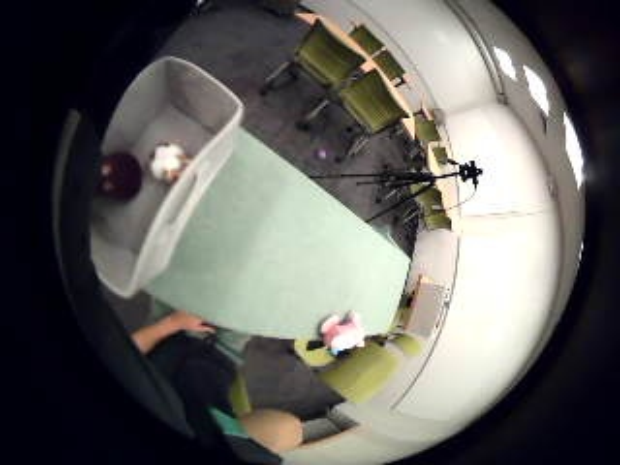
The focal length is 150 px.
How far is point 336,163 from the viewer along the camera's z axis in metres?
1.324

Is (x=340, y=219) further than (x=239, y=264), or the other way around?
(x=340, y=219)

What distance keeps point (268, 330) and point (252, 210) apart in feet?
1.047

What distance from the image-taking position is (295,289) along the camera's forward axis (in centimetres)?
36.9

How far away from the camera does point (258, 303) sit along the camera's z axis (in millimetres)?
320

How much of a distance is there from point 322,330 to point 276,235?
333mm

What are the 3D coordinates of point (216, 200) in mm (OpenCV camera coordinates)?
(-220, -52, 285)

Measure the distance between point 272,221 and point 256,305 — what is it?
0.212m

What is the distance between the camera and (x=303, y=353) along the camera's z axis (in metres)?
0.772

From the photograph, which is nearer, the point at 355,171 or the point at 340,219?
the point at 340,219

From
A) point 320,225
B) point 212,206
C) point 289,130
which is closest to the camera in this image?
point 212,206

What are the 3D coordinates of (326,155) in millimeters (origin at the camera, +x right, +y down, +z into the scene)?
(108, -627, 1272)

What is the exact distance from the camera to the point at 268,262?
0.338m

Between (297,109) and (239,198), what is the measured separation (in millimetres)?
1300

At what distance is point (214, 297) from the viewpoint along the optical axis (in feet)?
0.889

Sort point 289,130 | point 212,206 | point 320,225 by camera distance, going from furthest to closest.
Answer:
1. point 289,130
2. point 320,225
3. point 212,206

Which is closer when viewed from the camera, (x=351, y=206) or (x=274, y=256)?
(x=274, y=256)

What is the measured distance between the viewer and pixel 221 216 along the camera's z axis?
29.3 cm

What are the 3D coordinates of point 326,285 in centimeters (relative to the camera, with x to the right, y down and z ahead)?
(3.5, 18.5, 41.5)

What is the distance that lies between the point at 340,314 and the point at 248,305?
300mm

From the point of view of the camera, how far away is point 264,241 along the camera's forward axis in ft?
1.103

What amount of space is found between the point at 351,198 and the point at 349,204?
6.7cm

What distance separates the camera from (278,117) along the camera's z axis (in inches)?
40.89
